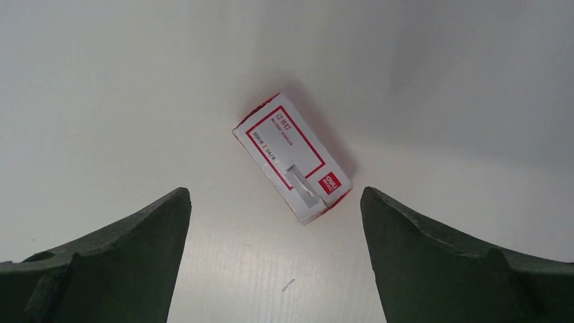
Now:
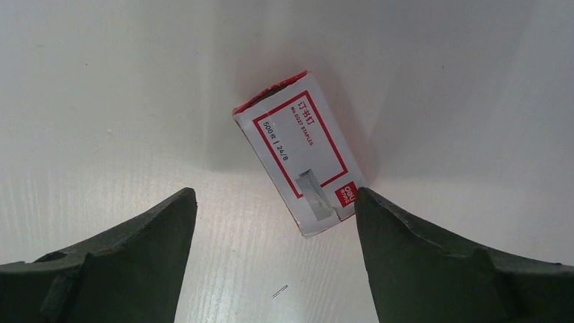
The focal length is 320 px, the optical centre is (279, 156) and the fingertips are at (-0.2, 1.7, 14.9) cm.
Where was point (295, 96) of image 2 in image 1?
[273, 111]
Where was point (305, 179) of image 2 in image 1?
[291, 173]
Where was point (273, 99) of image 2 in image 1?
[257, 114]
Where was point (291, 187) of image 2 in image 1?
[282, 181]
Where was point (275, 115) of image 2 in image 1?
[260, 126]
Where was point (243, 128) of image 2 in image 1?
[241, 140]
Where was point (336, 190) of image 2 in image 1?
[319, 180]
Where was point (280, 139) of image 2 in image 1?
[267, 143]
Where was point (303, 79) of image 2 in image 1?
[277, 97]
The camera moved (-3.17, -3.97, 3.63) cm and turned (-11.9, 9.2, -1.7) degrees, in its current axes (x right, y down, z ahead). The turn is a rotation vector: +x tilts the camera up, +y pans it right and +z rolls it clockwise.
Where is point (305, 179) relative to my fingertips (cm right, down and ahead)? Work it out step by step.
In image 1: (291, 173)
Lens distortion: small
Corrected for the turn = (291, 173) rotated by (11.9, -9.2, 1.7) degrees = (240, 105)
Disparity in y = 105 - 179 = -74 px
Pixels from centre = 105 - 156 = -51 px
Depth = (focal length * move down - pixels from centre * move ahead) / disparity = (320 * (-3.97) - (-51) * 3.63) / (-74) = (-1270.4 - (-185.13)) / (-74) = -1085.27 / (-74) = 14.7 cm
Right of the camera = (x - centre x) * depth / focal length = (305 - 279) * 14.7 / 320 = 1.2 cm
Down from the camera = (y - centre y) * depth / focal length = (179 - 156) * 14.7 / 320 = 1.1 cm
Offset = (right, down, depth) - fingertips = (1.2, 1.1, 14.7) - (-0.2, 1.7, 14.9) = (1.4, -0.6, -0.2) cm
Would closing now pinch that exact spot? yes
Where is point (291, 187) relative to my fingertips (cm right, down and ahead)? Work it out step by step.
In image 1: (282, 181)
Lens distortion: small
Corrected for the turn = (282, 181) rotated by (11.9, -9.2, 1.7) degrees = (230, 113)
Disparity in y = 113 - 187 = -74 px
Pixels from centre = 113 - 156 = -43 px
Depth = (focal length * move down - pixels from centre * move ahead) / disparity = (320 * (-3.97) - (-43) * 3.63) / (-74) = (-1270.4 - (-156.09)) / (-74) = -1114.31 / (-74) = 15.1 cm
Right of the camera = (x - centre x) * depth / focal length = (291 - 279) * 15.1 / 320 = 0.6 cm
Down from the camera = (y - centre y) * depth / focal length = (187 - 156) * 15.1 / 320 = 1.5 cm
Offset = (right, down, depth) - fingertips = (0.6, 1.5, 15.1) - (-0.2, 1.7, 14.9) = (0.8, -0.2, 0.2) cm
Would closing now pinch that exact spot? yes
